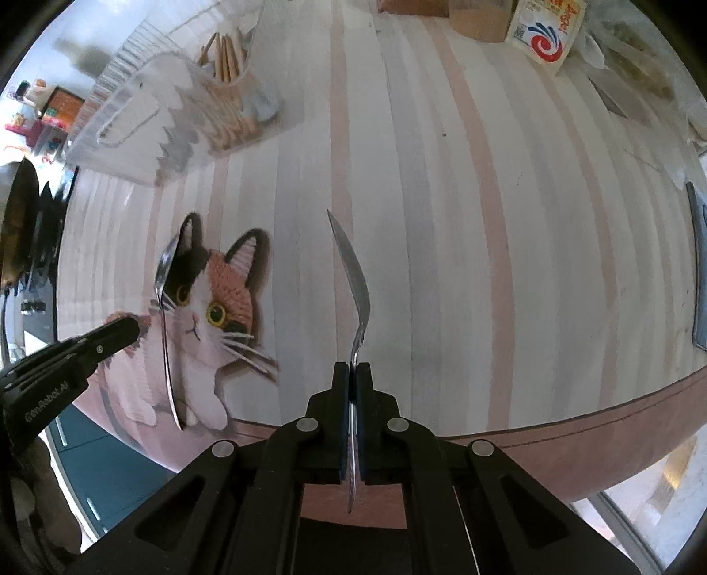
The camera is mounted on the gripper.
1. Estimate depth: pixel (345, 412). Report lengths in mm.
approx. 86 mm
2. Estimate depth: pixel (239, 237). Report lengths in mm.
approx. 140 mm
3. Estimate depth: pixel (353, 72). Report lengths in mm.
approx. 126 mm
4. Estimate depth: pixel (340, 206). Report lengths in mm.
approx. 126 mm
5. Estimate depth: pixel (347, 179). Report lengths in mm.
approx. 125 mm
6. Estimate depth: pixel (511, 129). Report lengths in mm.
approx. 103 mm
